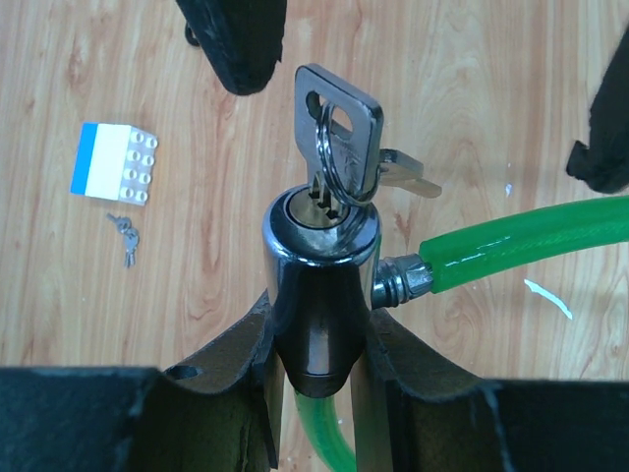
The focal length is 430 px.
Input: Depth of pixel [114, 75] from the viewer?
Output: About 41.7 cm
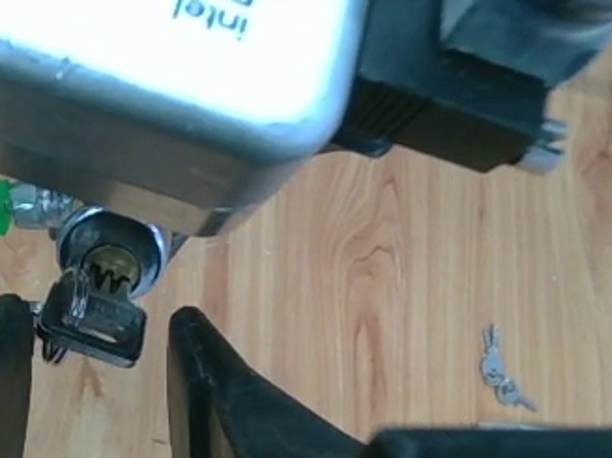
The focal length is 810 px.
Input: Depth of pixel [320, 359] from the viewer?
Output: About 43.8 cm
